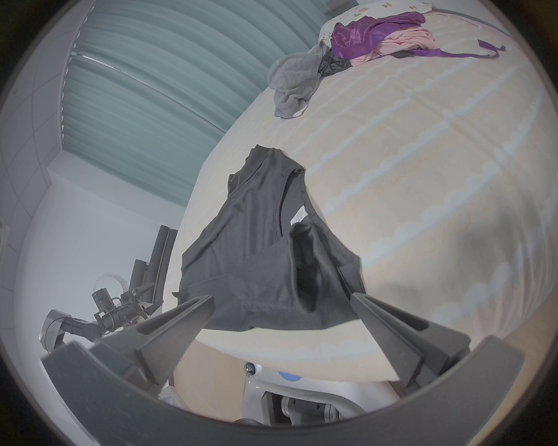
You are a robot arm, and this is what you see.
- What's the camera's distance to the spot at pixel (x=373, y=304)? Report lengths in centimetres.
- 6.8 centimetres
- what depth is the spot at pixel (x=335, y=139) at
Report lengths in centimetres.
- 21.5 centimetres
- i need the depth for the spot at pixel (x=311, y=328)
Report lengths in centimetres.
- 13.5 centimetres
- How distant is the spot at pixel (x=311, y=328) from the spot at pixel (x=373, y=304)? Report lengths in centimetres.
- 9.6 centimetres
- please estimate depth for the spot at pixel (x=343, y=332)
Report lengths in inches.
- 4.6 inches
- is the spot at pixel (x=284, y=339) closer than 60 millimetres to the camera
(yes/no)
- no
